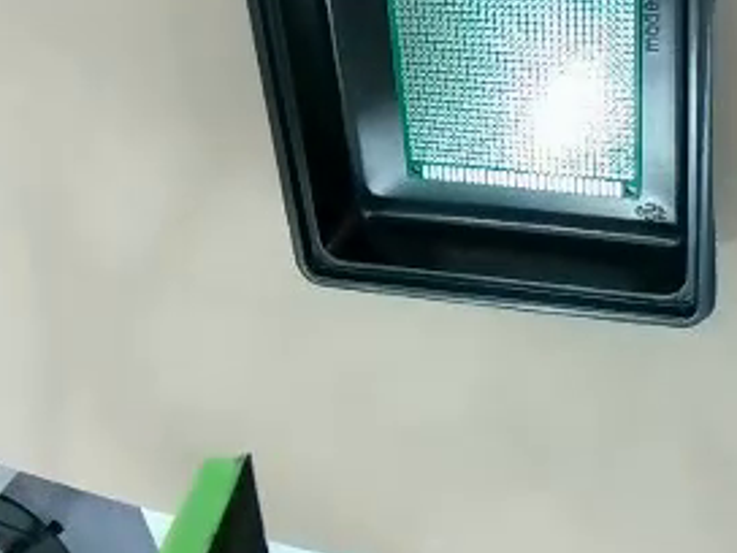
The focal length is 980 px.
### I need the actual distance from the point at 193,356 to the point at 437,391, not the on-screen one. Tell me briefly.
approx 11.9 centimeters

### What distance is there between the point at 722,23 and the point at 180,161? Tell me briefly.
Looks like 21.0 centimeters.

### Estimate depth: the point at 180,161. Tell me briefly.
Somewhere near 37.1 centimeters.

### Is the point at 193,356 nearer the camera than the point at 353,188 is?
No.

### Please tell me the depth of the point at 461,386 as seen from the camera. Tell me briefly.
Close to 37.5 centimeters.

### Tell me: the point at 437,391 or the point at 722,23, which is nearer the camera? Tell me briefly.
Should be the point at 722,23.

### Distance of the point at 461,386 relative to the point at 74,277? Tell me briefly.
Estimated: 19.0 centimeters.

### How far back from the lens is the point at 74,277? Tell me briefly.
Approximately 44.0 centimeters.

